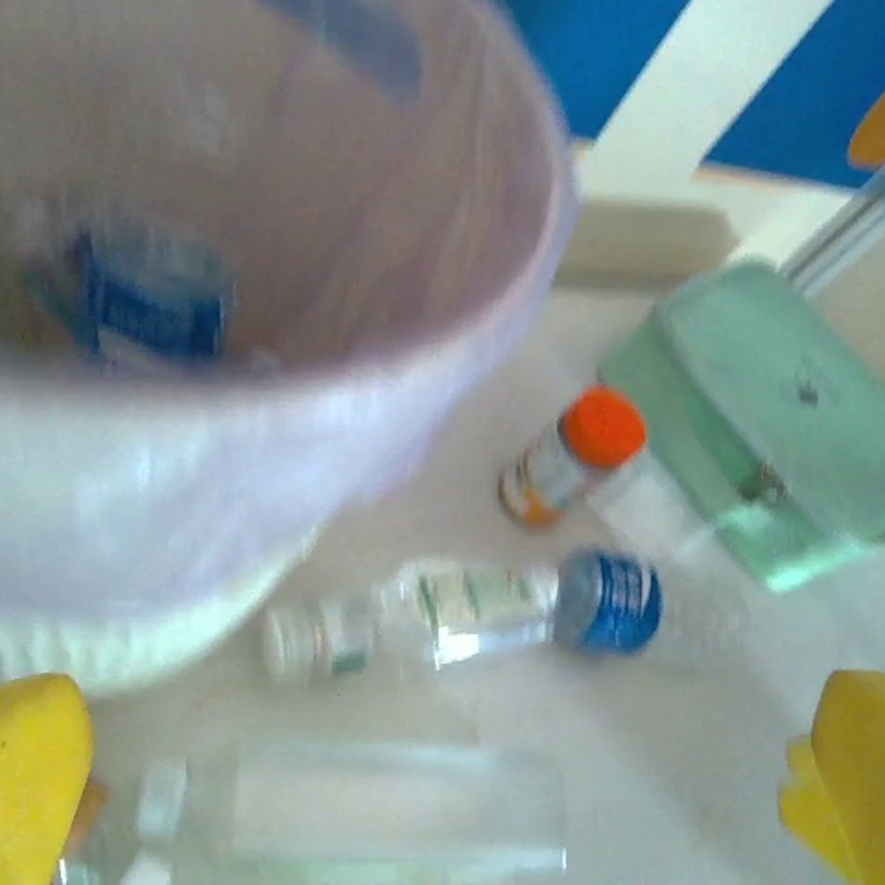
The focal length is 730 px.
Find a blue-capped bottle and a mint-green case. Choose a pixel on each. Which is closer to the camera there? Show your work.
Blue-capped bottle: at (474, 611), depth ≈ 40.2 cm
Mint-green case: at (788, 434), depth ≈ 56.4 cm
Compare the depths: 40.2 < 56.4
Closer to the camera: blue-capped bottle
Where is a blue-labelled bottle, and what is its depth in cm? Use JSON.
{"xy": [126, 305], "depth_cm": 30.2}
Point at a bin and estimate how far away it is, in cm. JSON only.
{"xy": [539, 222], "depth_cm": 20.0}
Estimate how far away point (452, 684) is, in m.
0.437
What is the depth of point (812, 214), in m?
0.791
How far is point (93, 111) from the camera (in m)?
0.318
